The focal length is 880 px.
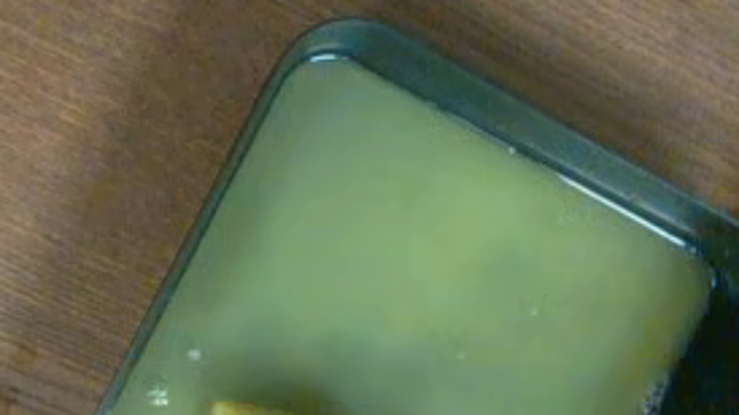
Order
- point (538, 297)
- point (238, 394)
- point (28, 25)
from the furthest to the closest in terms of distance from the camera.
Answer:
point (538, 297) > point (238, 394) > point (28, 25)

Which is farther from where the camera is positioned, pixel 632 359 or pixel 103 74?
pixel 632 359

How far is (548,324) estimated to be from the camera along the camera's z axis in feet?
1.074

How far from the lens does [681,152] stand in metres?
0.339

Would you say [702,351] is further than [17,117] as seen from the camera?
Yes

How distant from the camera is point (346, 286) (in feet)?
1.015

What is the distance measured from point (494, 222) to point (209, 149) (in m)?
0.103

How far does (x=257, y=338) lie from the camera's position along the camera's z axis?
0.303m

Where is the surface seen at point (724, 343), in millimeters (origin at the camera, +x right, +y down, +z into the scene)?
(119, 47, 325)

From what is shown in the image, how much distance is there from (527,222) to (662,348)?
0.069 m

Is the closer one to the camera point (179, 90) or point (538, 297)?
point (179, 90)

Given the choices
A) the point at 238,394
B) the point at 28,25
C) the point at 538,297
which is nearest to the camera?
the point at 28,25

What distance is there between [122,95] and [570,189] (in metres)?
0.160

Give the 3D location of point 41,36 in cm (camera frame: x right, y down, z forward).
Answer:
(-11.1, -5.8, 28.3)

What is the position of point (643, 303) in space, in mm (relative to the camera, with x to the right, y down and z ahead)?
(95, 34, 335)

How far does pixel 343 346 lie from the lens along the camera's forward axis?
1.021 ft

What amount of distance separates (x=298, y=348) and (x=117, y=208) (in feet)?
0.261

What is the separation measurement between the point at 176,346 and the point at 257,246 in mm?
44

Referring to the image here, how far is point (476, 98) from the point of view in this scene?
0.968 ft

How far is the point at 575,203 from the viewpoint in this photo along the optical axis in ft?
1.068

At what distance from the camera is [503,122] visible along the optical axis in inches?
11.92

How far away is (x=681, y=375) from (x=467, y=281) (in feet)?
0.275

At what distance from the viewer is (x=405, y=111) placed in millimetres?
309
